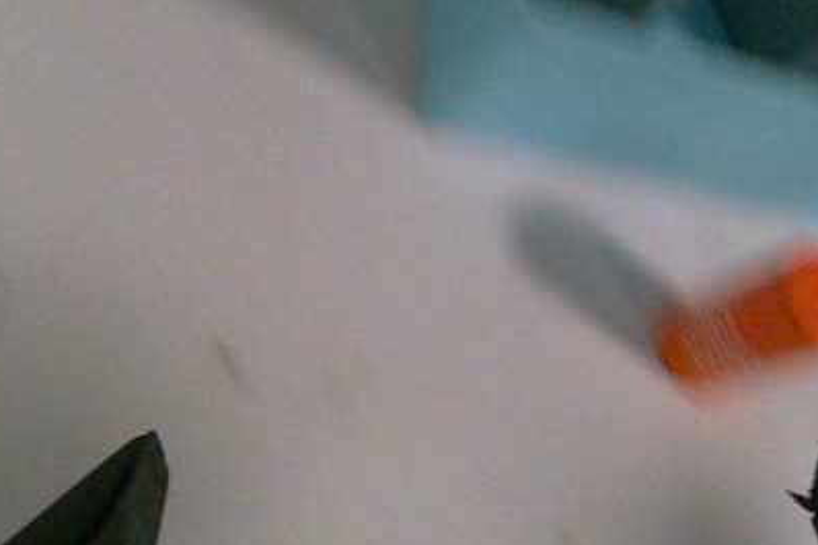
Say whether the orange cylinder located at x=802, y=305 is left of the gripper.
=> no
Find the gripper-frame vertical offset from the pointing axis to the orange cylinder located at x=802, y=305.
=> Shift 0.100 m down.
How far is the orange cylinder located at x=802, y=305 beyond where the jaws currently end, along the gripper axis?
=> 0.189 m ahead.
